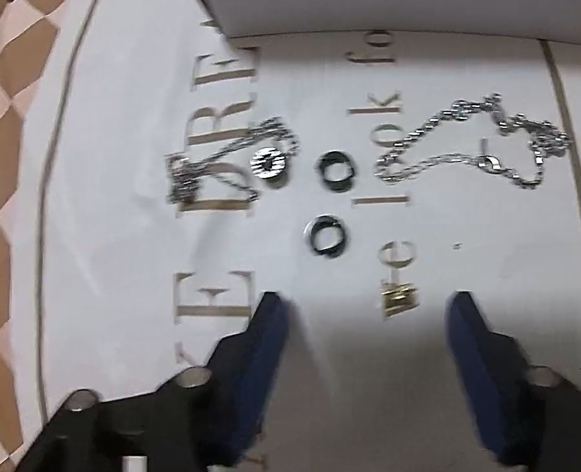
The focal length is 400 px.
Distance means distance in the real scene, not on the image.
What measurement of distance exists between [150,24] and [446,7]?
134mm

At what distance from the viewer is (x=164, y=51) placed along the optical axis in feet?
0.521

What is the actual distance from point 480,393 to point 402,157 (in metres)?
0.085

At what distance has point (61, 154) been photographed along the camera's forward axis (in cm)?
15.8

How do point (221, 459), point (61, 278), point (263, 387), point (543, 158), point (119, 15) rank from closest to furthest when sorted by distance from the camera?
point (221, 459)
point (263, 387)
point (543, 158)
point (61, 278)
point (119, 15)

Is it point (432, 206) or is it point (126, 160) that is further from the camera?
point (126, 160)

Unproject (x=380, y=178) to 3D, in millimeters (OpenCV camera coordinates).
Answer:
(31, -20, 134)

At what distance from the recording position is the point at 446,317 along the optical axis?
0.121 meters

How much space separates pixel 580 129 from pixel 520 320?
0.266ft

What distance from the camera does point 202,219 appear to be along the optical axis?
0.142m

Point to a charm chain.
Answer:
(185, 178)

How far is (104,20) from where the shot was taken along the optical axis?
17.0cm

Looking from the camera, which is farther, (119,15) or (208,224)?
(119,15)

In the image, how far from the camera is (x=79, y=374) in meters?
0.140

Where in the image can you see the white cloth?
(115, 119)

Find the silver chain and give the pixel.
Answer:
(482, 145)

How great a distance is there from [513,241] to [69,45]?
22.7cm

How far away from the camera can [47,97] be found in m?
0.167

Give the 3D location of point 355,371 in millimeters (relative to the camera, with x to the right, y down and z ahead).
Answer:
(20, 45, 125)

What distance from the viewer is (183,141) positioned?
0.149 meters
